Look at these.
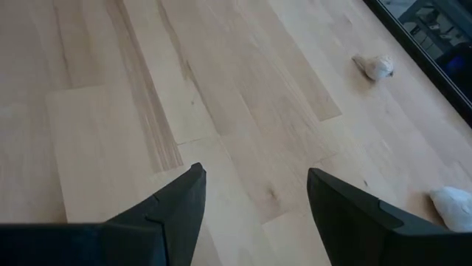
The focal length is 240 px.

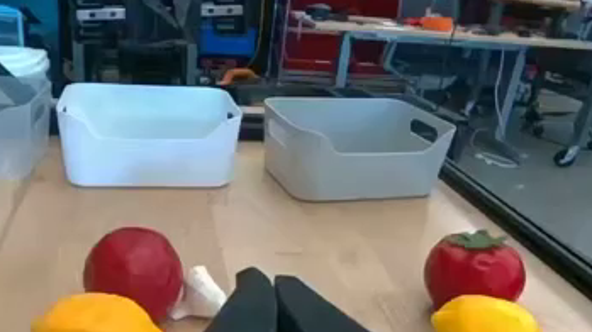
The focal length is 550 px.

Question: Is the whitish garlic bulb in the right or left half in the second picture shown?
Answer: Left

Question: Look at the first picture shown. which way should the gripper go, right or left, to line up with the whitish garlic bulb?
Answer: Right

